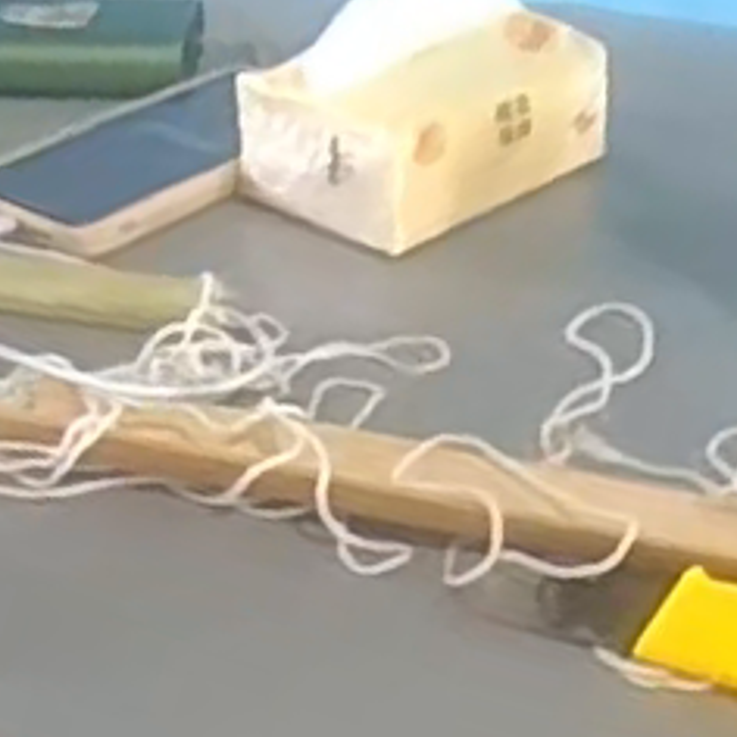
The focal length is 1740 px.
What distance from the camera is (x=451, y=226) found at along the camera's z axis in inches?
26.61

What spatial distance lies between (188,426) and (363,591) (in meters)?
0.086

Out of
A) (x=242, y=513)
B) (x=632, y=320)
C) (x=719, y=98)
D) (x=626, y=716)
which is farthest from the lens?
(x=719, y=98)

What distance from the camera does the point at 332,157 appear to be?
0.657m

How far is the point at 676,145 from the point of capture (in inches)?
28.74

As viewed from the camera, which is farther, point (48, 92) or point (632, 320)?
point (48, 92)

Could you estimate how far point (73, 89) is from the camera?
2.674ft

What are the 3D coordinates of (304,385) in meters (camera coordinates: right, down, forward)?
(-0.021, 0.006, 0.581)

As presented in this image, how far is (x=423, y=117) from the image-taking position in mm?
649

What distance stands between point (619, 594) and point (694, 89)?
347 mm

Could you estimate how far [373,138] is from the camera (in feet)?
2.105

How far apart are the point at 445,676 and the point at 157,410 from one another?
5.28 inches

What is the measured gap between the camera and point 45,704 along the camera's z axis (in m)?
0.447

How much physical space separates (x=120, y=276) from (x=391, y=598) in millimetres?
206

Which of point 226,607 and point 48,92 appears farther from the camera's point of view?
point 48,92

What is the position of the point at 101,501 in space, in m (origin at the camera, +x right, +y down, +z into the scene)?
(-0.080, 0.040, 0.527)

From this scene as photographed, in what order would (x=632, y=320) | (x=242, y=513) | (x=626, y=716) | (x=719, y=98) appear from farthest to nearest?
(x=719, y=98) > (x=632, y=320) > (x=242, y=513) > (x=626, y=716)

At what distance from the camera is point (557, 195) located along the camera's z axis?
709 mm

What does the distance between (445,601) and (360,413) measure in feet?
0.321

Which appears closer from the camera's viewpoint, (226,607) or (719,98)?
(226,607)

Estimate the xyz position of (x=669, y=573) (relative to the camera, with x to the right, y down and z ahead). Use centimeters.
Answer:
(8.2, 5.6, 46.8)

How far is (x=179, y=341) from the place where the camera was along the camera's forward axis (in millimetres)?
585

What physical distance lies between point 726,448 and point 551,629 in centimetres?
10.9
